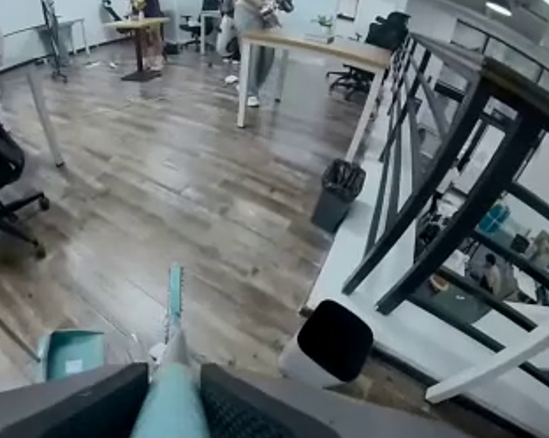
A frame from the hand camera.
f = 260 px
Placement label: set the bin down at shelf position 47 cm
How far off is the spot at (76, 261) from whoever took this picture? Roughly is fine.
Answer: 98cm.
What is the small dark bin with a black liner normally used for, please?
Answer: Holding rubbish
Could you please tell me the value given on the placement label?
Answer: 47 cm
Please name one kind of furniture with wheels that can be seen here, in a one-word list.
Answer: Chairs
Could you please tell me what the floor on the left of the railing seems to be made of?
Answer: Wood or wood-look planks
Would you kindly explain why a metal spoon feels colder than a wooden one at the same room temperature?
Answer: Metal conducts heat away from your hand faster than wood does.
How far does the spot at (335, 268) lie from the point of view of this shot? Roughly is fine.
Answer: 124cm.
